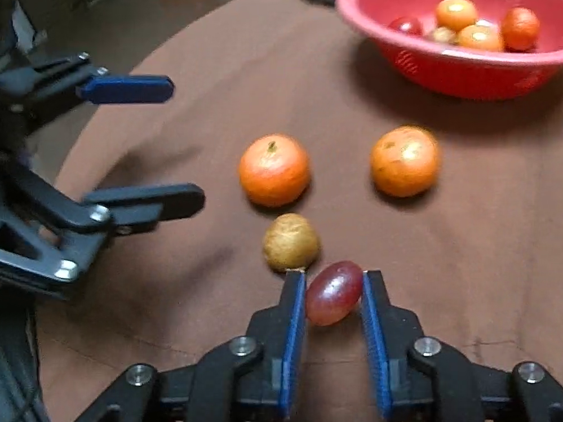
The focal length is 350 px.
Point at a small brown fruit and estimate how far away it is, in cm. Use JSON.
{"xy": [291, 241], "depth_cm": 15.1}
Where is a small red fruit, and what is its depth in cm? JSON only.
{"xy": [335, 292], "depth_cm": 11.5}
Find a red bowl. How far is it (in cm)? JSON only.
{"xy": [473, 74], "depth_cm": 17.5}
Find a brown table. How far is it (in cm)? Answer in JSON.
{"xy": [557, 254], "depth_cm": 14.3}
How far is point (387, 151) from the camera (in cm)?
16.5
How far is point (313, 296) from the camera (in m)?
0.117
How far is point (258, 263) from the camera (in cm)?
17.0
